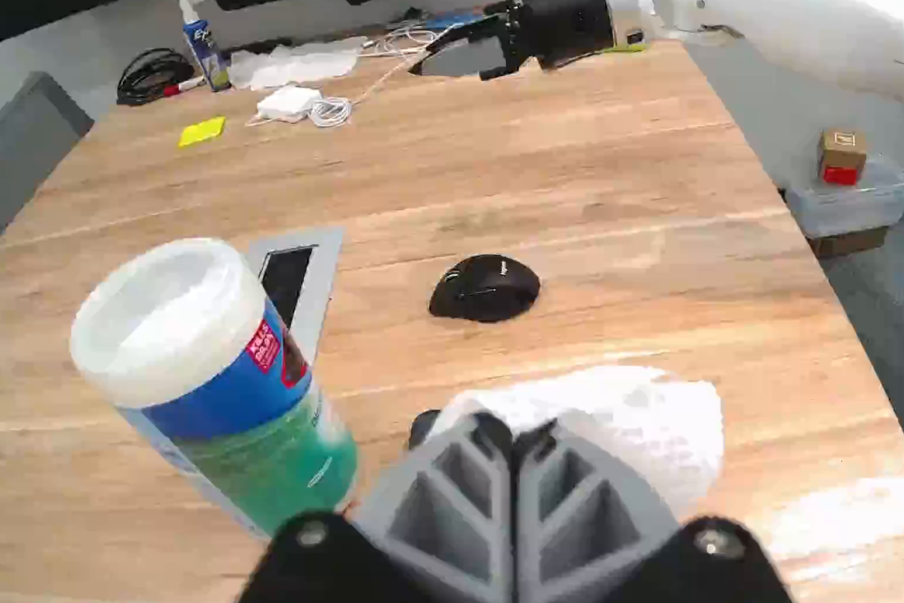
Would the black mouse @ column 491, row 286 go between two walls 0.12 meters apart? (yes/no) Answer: Yes
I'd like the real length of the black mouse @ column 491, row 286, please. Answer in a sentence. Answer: Lengthwise, the black mouse @ column 491, row 286 comes in at around 0.096 meters.
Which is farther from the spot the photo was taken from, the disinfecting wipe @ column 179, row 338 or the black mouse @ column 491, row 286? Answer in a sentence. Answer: In terms of distance to the camera, between the disinfecting wipe @ column 179, row 338 and the black mouse @ column 491, row 286 the larger belongs to the black mouse.
